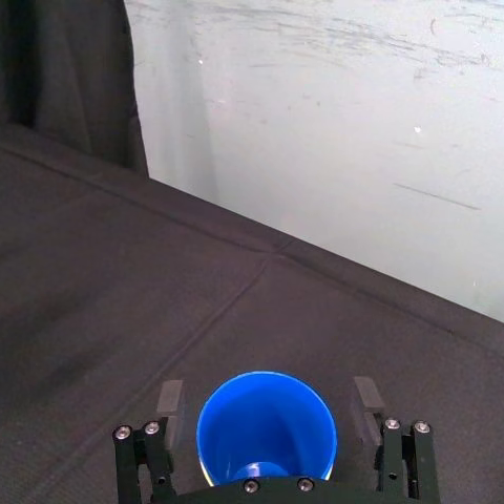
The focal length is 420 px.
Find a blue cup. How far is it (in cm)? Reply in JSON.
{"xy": [264, 424], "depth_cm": 22.6}
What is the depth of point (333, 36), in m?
0.57
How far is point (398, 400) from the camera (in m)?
0.30
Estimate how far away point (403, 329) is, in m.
0.35
